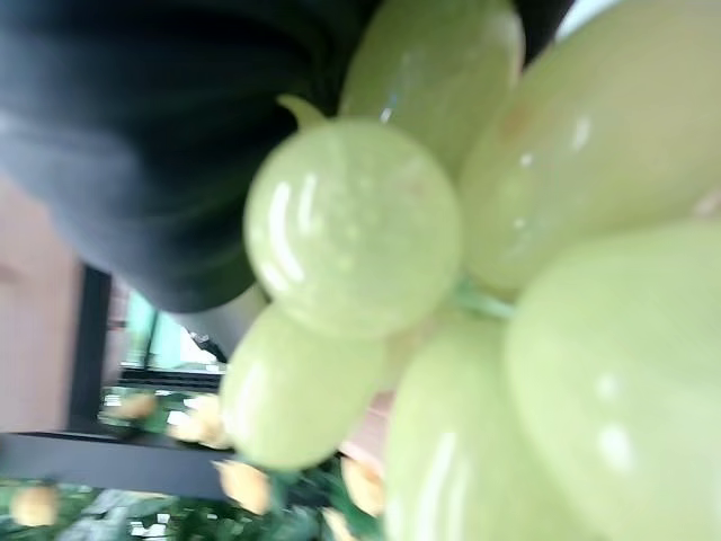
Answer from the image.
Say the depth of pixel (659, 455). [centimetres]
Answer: I'd say 3.7 cm.
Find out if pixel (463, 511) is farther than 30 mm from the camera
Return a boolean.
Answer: true
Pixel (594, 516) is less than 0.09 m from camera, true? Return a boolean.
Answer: true
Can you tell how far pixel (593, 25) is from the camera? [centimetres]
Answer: It's about 4.8 cm away.
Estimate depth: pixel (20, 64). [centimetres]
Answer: Around 4.3 cm.
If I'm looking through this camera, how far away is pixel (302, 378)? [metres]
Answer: About 0.067 m from the camera.
